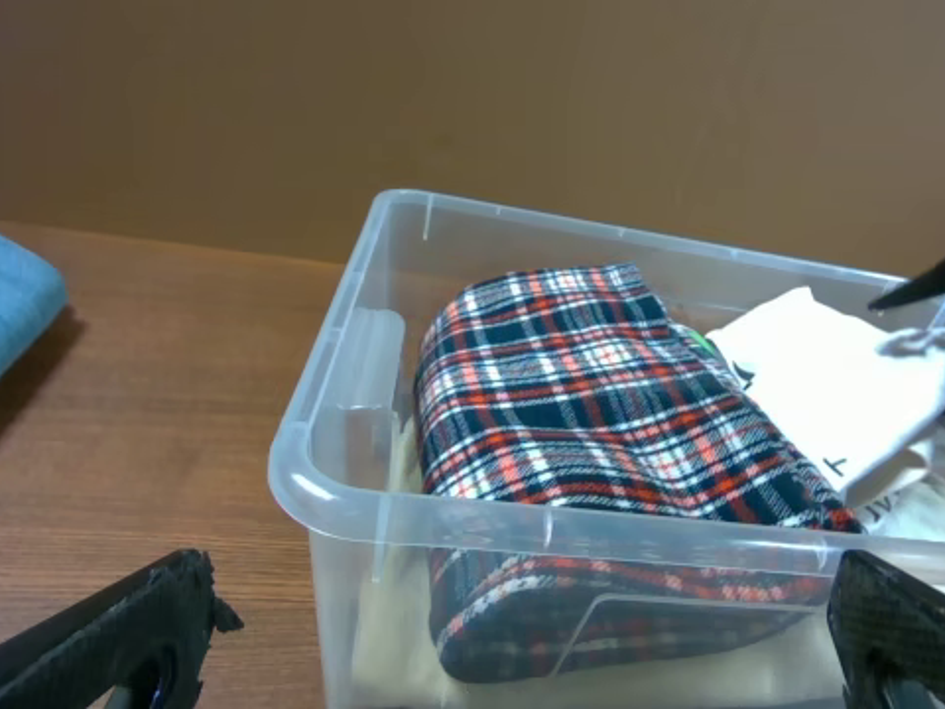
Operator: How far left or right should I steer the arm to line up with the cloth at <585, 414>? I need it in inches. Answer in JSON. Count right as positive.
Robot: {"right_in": 1.0}
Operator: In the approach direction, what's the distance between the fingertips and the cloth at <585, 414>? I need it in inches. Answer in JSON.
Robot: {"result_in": 6.4}
